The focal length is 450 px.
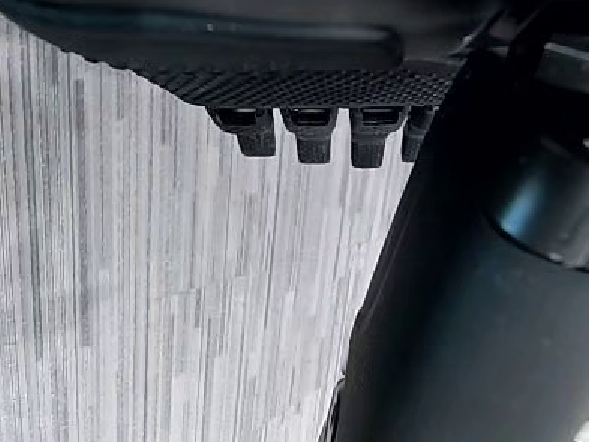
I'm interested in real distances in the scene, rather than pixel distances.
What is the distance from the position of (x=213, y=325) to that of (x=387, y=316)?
928 millimetres

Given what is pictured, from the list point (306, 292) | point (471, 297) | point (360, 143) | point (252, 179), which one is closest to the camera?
point (471, 297)

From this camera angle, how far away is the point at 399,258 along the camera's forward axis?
0.235ft

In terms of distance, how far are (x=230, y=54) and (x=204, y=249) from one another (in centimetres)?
84.5

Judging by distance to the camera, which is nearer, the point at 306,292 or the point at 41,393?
the point at 41,393

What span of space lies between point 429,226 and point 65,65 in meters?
0.675

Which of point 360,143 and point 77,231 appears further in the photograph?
point 77,231

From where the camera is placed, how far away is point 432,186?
0.064 meters

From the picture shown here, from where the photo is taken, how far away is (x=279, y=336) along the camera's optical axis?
1143 millimetres

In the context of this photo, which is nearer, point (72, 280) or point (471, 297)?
point (471, 297)

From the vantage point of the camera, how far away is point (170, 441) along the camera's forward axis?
966mm

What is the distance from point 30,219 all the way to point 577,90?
0.709 meters

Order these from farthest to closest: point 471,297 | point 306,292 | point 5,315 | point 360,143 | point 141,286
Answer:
point 306,292
point 141,286
point 5,315
point 360,143
point 471,297

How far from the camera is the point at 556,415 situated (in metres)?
0.066

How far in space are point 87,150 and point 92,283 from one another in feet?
0.683

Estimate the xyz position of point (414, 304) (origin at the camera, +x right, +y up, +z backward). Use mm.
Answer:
(18, -13, -69)

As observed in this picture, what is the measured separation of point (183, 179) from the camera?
31.80 inches

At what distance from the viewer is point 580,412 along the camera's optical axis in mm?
65

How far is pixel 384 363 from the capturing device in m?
0.077

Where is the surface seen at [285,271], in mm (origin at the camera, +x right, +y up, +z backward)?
(-19, -124, -1096)

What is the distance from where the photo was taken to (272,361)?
3.772ft

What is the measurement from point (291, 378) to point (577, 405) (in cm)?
124.0

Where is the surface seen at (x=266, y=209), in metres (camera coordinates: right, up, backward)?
(-0.059, 0.023, -0.983)
